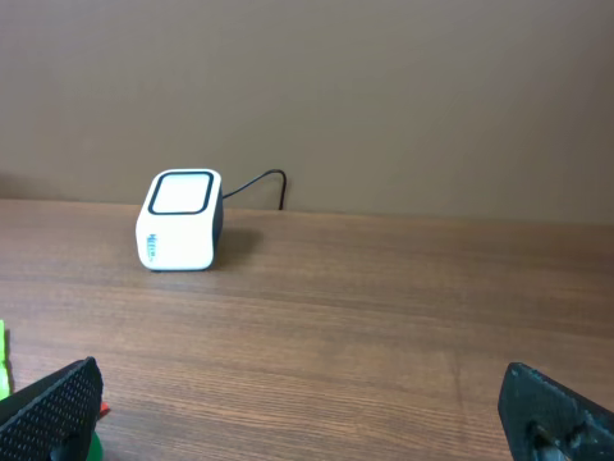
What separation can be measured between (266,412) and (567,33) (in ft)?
1.733

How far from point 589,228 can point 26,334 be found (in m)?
0.693

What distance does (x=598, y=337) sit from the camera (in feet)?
1.245

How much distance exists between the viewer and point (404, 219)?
61.2 cm

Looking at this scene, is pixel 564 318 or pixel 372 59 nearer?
pixel 564 318

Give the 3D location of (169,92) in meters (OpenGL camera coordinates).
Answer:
(-0.197, 0.197, -0.589)

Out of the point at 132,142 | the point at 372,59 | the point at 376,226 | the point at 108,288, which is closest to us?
the point at 108,288

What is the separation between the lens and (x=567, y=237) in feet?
1.818

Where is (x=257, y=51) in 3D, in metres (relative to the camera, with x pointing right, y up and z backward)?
(-0.065, 0.236, -0.546)

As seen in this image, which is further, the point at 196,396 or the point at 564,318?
the point at 564,318

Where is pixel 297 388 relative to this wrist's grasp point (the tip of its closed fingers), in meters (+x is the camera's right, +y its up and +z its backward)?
(-0.006, -0.091, -0.235)

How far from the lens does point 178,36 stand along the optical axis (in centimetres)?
55.1

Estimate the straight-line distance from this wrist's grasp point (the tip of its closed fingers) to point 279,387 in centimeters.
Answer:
25.4

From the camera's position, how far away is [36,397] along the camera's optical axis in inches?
2.84

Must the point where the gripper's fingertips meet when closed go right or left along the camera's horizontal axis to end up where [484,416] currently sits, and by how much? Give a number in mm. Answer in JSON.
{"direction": "right", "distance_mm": 131}

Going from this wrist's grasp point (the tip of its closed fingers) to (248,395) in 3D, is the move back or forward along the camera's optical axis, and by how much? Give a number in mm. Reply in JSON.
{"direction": "forward", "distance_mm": 230}

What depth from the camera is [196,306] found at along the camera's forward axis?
427 millimetres

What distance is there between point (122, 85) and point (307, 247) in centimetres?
36.0

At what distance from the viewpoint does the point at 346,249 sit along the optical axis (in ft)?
1.752

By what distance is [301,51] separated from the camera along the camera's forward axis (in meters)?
0.538

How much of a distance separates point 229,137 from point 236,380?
1.243ft

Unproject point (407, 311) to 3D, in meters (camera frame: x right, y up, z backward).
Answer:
(0.100, -0.081, -0.417)

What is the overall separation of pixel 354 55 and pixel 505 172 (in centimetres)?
26.0

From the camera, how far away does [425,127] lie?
0.561 meters

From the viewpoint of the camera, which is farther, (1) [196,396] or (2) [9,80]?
(2) [9,80]

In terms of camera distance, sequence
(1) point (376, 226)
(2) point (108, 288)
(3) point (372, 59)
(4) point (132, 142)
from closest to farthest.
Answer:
(2) point (108, 288) → (3) point (372, 59) → (1) point (376, 226) → (4) point (132, 142)

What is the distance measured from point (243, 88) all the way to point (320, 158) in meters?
0.144
